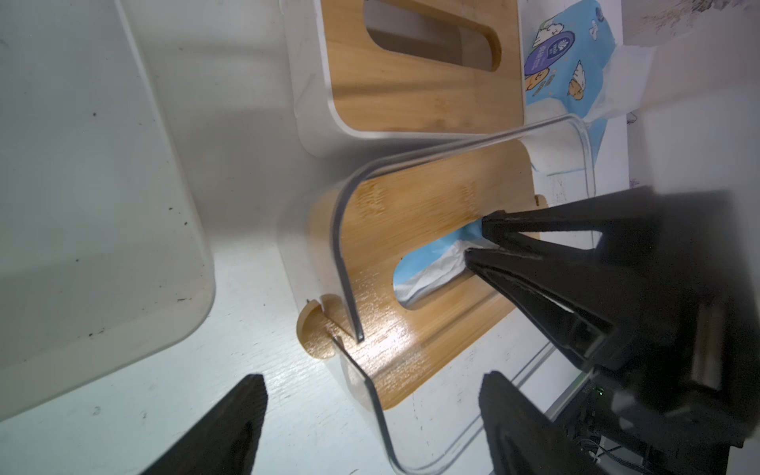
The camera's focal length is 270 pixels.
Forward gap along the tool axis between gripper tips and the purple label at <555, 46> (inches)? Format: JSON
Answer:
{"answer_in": 10.3}
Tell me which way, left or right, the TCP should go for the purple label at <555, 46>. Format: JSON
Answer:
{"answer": "right"}
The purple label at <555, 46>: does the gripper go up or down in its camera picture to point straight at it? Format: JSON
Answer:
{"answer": "up"}
